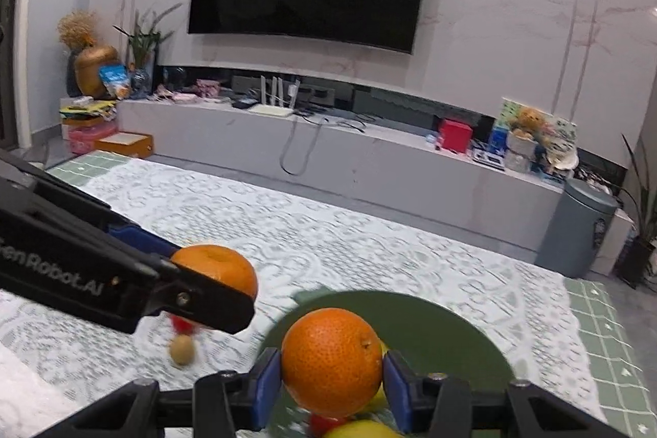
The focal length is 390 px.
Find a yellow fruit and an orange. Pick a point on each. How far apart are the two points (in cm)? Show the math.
Yellow fruit: at (365, 436), depth ≈ 23.5 cm
Orange: at (332, 351), depth ≈ 13.9 cm
Offset across the image ≈ 8.3 cm
Depth offset = 23.5 − 13.9 = 9.6 cm
Total distance = √(offset across the image² + depth offset²) = √(8.3² + 9.6²) = 12.7 cm
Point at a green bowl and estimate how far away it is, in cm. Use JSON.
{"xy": [434, 339], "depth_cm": 32.9}
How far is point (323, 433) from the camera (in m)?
0.27
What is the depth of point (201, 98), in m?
1.90
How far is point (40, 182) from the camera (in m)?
0.13
